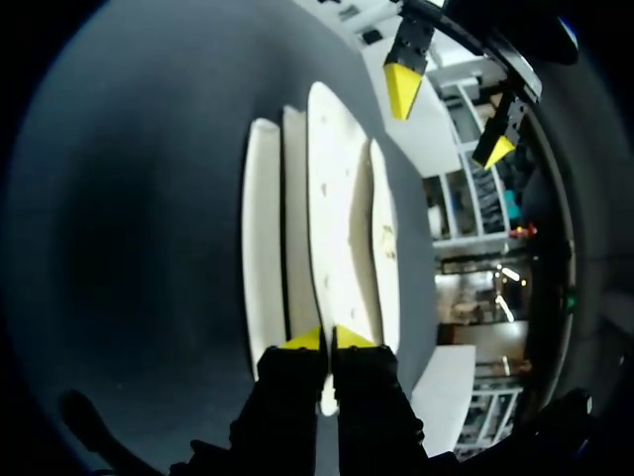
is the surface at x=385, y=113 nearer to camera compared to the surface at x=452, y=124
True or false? True.
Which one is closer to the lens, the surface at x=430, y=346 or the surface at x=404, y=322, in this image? The surface at x=404, y=322 is nearer.
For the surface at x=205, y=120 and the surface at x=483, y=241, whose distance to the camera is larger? The surface at x=483, y=241.
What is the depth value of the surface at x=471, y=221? I'd say 219.1 cm.
